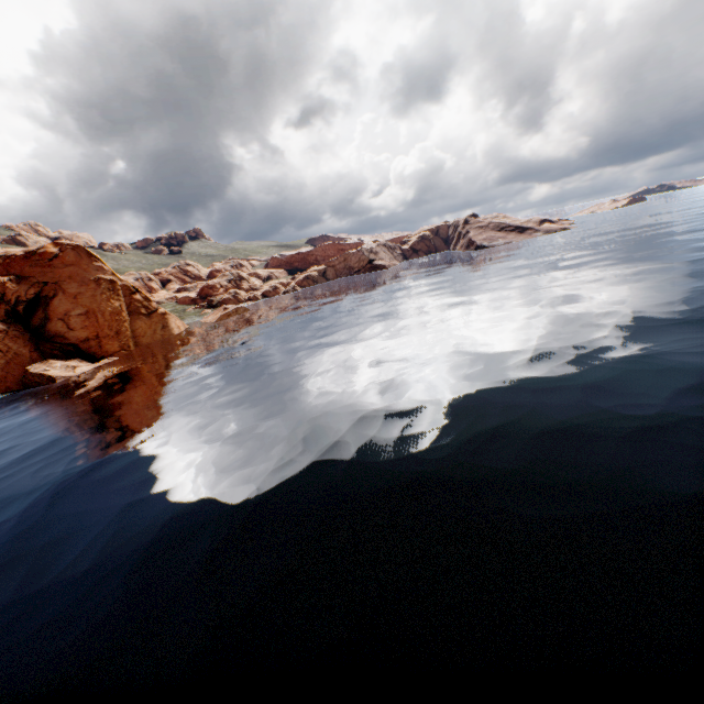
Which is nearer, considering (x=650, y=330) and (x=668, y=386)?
(x=668, y=386)

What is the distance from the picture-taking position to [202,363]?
126ft

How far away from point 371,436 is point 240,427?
8.43 m

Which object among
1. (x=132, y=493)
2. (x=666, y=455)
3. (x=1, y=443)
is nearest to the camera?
(x=666, y=455)

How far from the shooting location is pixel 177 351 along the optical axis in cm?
4922

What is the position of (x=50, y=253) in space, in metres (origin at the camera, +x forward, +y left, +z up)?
(55.06, 47.23, 15.40)

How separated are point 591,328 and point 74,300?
67746 mm

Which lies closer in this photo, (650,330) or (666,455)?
(666,455)

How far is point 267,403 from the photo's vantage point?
909 inches

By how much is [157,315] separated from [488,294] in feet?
189

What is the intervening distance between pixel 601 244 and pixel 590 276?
27843 millimetres

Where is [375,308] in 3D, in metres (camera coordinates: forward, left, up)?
(47.47, -3.19, 5.86)

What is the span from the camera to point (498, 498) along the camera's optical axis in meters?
11.0

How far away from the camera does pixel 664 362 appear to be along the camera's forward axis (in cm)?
1688

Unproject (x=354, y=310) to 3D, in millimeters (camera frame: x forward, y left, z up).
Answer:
(49438, -386, 5793)

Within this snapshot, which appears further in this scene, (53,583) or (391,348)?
(391,348)

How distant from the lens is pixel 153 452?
19.7 meters

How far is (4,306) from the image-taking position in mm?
51031

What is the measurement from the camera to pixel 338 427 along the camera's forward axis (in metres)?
17.8

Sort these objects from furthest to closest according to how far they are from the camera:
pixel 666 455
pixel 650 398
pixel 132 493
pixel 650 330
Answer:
1. pixel 650 330
2. pixel 132 493
3. pixel 650 398
4. pixel 666 455

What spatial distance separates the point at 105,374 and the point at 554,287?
53.8m

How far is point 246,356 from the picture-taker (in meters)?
36.8

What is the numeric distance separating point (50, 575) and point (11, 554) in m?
3.24
